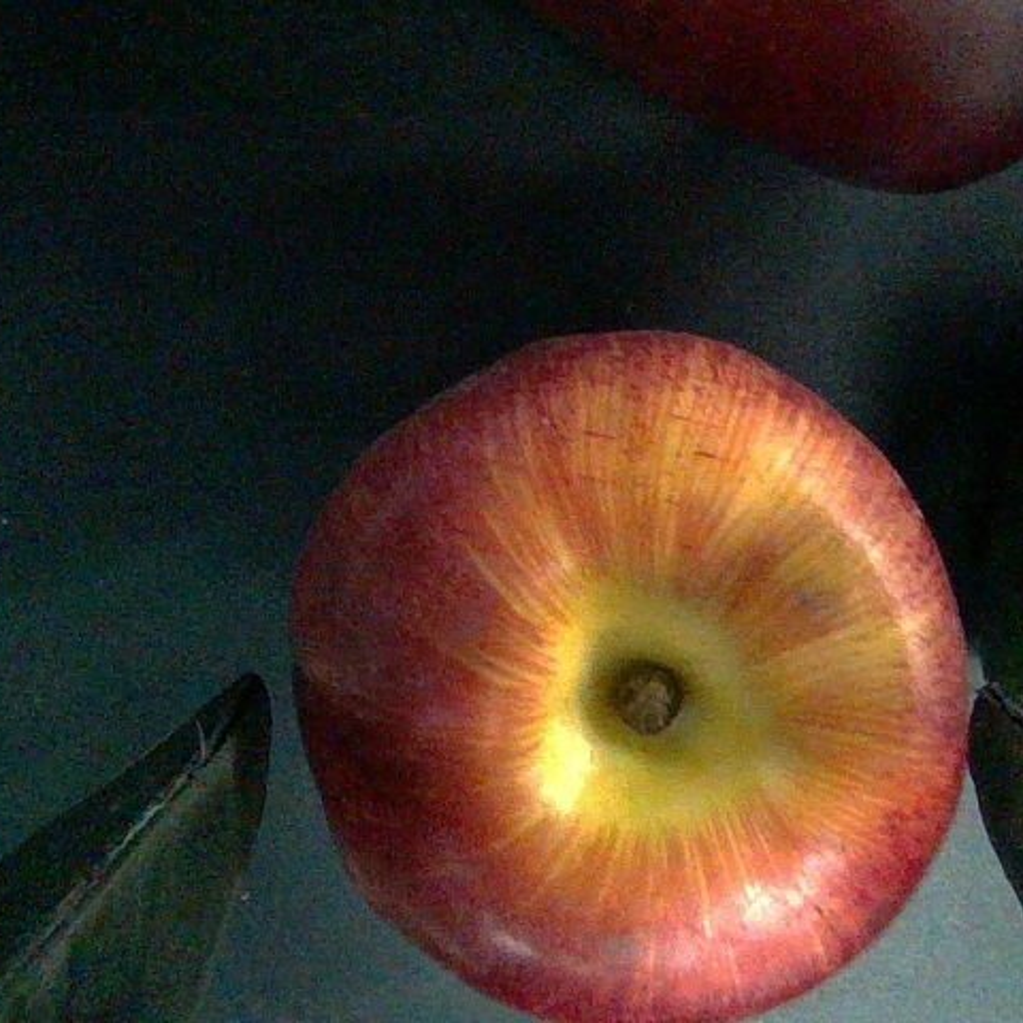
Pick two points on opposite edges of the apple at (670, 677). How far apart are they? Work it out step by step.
Actual size ≈ 6.7 cm
Edge pixels: (297, 677), (964, 677)
Size in pixels = 964 - 297 = 667 px
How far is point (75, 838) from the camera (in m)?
0.072
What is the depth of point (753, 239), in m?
0.138
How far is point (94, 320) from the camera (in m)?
0.131
